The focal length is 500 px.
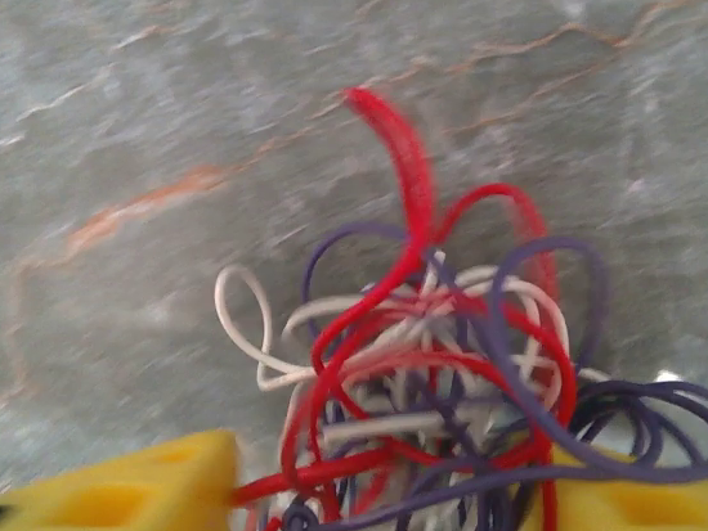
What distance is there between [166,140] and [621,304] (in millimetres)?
99

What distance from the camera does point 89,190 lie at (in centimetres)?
12.4

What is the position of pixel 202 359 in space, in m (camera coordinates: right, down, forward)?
(-0.038, 0.024, 0.129)

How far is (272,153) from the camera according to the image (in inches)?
4.12

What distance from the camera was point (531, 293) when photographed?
0.291 feet

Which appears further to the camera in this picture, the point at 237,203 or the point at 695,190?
the point at 237,203

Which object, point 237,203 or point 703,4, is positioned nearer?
point 703,4

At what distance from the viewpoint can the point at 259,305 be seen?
118 millimetres

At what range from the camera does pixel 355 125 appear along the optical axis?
0.097 m

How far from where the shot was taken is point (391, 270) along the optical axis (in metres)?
0.102

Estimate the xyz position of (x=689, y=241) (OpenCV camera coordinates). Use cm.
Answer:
(5.7, -0.4, 8.3)

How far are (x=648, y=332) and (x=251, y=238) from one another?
8.2cm

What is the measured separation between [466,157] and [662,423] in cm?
6.4

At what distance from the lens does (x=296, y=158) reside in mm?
103

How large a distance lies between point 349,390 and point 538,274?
0.041 meters

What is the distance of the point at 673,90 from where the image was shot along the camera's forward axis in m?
0.077

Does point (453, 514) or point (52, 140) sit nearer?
point (453, 514)
